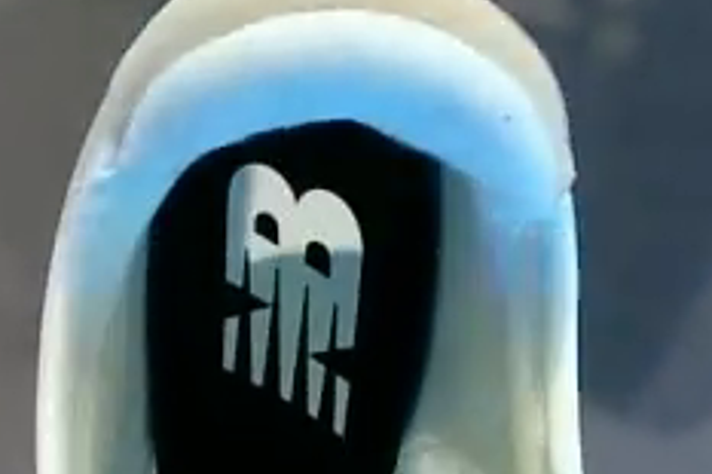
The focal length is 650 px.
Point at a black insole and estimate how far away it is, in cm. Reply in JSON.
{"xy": [294, 246], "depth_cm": 12.9}
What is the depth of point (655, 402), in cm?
19.3
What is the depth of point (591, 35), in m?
0.16
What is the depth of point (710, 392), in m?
0.20
